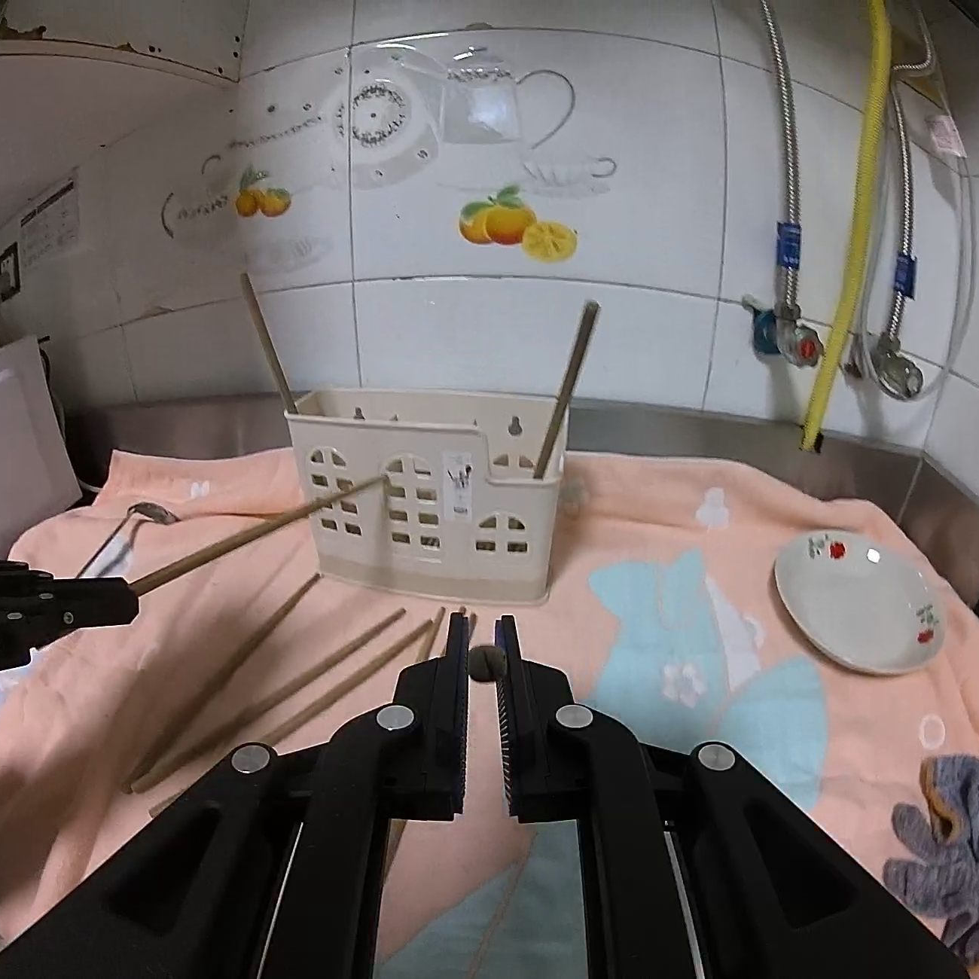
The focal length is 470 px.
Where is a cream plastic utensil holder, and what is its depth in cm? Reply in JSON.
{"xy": [462, 521], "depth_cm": 31.2}
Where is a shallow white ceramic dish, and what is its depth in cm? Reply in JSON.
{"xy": [867, 610], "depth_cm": 29.5}
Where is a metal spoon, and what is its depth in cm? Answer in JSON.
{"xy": [152, 511], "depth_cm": 39.8}
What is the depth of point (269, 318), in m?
0.40
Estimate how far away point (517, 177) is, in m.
0.31
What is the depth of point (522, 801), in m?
0.06
